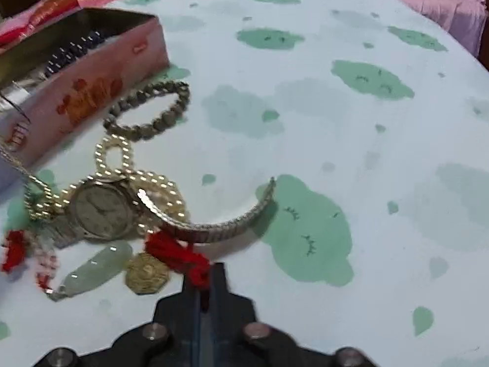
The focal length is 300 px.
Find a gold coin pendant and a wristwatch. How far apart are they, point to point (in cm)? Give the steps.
Gold coin pendant: at (146, 274), depth ≈ 13.7 cm
Wristwatch: at (104, 209), depth ≈ 14.5 cm
Offset in the image plane ≈ 3.8 cm
Depth offset = 14.5 - 13.7 = 0.8 cm
Straight-line distance = √(offset in the image plane² + depth offset²) = √(3.8² + 0.8²) = 3.9 cm
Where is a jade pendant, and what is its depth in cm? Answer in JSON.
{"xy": [95, 268], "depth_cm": 14.3}
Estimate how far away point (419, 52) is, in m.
0.208
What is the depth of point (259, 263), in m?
0.132
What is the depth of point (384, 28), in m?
0.240
